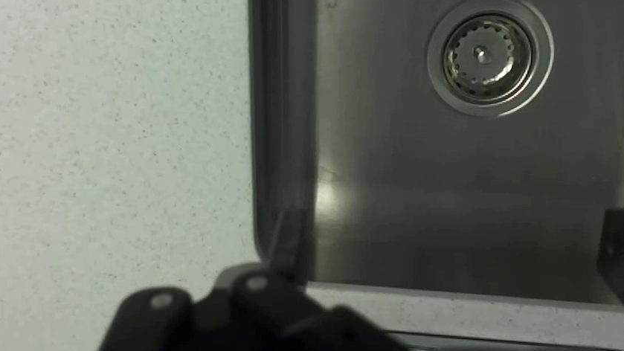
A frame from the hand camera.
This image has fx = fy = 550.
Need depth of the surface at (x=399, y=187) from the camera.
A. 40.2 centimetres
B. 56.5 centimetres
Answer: B.
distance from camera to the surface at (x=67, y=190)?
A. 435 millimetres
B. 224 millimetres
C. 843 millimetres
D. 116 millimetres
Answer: A.
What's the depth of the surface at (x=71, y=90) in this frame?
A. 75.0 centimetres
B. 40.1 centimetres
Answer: B.
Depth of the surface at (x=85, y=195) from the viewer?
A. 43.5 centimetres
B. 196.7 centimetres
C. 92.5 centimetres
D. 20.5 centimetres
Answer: A.
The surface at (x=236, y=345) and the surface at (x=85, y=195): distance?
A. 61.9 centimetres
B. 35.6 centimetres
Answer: B.
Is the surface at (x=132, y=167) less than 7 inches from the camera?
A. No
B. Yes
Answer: A.
